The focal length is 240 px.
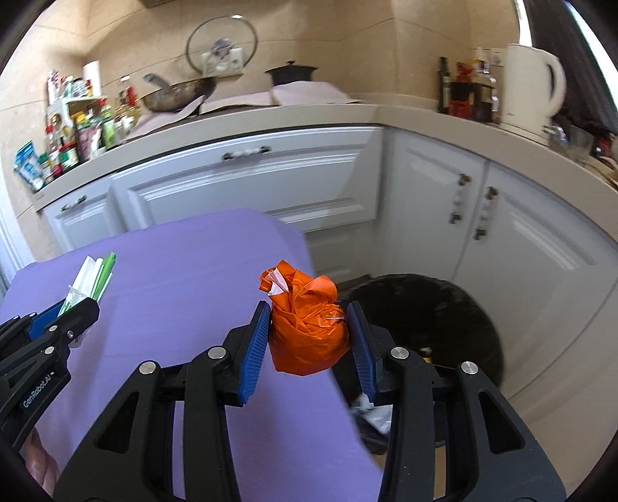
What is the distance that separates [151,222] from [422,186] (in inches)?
29.52

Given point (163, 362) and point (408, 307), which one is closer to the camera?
point (163, 362)

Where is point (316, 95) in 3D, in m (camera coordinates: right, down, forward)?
(0.023, -0.501, 0.664)

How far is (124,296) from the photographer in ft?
0.81

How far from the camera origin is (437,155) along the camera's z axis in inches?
18.84

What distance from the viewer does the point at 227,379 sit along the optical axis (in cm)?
6.8

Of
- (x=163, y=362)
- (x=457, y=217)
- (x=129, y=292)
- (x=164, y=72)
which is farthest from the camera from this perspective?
(x=164, y=72)

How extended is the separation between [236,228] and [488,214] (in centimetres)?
47.0

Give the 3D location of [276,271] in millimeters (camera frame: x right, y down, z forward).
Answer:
(-18, 12, 125)

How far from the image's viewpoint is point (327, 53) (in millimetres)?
901

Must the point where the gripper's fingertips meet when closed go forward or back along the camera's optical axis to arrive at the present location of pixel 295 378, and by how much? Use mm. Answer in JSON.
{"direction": "forward", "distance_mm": 41}

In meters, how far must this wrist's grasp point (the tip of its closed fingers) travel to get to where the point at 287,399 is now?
0.08

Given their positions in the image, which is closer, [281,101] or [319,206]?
[281,101]

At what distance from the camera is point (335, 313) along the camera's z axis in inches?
4.27

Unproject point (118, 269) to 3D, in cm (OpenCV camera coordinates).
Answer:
(-31.1, 3.3, 29.3)

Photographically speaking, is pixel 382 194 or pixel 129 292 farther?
pixel 382 194

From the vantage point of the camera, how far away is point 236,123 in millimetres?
526

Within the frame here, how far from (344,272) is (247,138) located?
2.124 feet

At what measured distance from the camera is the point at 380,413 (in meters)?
0.25

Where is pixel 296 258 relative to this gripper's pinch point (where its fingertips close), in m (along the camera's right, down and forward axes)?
(-0.020, -0.025, 0.193)

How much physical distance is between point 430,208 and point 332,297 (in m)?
0.55

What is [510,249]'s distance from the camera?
34.1 cm

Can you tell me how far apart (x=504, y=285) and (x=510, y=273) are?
0.107ft

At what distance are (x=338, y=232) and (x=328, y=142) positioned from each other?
33.7 cm

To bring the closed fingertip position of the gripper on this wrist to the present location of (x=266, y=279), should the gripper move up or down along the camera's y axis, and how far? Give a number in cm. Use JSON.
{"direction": "up", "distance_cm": 2.0}

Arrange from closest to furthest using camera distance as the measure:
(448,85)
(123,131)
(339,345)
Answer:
(339,345), (123,131), (448,85)

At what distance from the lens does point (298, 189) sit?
2.144 feet
